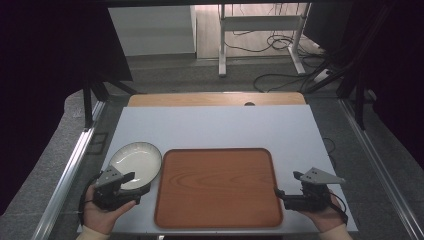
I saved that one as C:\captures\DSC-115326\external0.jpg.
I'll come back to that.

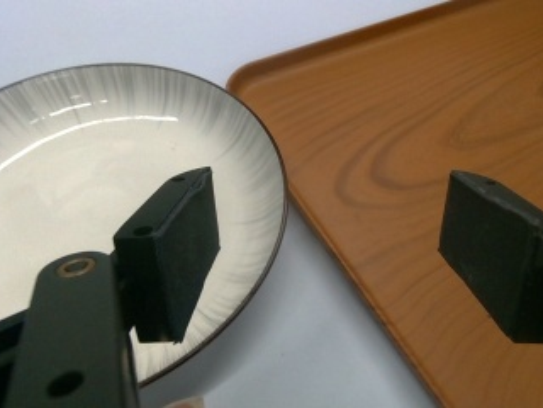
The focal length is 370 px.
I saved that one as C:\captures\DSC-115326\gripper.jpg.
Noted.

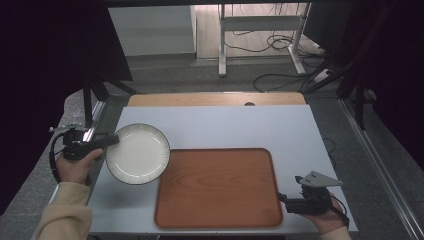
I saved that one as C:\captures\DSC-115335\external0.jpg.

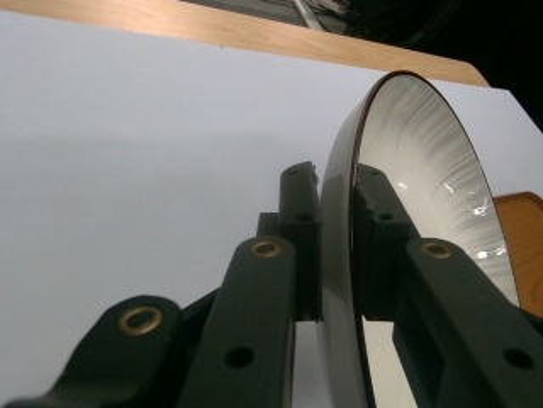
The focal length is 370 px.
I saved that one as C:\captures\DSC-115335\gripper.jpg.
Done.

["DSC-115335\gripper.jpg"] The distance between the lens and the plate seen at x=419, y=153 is 191 millimetres.
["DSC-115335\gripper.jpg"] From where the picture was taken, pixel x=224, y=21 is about 449 millimetres away.
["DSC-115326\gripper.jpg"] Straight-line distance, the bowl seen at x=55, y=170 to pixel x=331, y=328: 173 millimetres.
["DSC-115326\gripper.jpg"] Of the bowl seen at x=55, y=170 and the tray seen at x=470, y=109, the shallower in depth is the bowl.
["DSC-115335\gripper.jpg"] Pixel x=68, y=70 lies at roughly 291 millimetres from the camera.
